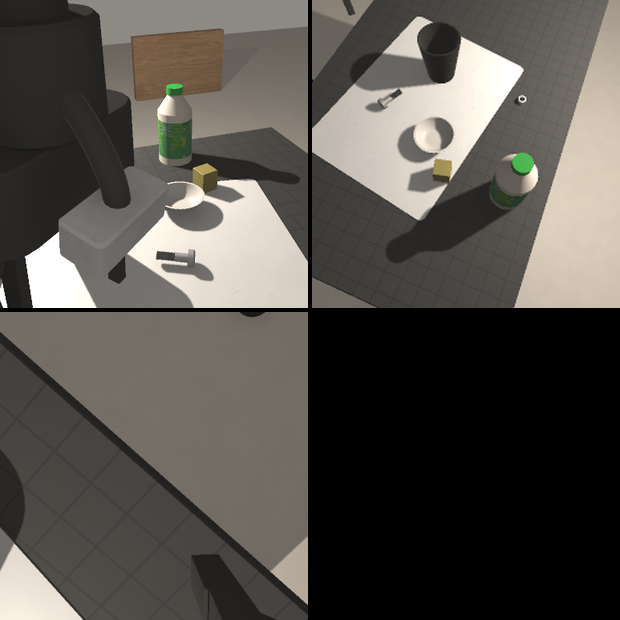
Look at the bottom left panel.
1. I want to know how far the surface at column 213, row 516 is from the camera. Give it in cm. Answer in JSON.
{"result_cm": 95}
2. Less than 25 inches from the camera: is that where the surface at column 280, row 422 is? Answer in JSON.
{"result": false}
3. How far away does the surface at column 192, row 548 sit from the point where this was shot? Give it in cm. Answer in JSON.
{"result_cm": 25}
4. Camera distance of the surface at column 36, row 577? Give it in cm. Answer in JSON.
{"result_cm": 25}
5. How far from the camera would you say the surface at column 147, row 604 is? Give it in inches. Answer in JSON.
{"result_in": 10}
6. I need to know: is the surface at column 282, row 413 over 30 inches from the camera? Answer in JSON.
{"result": true}
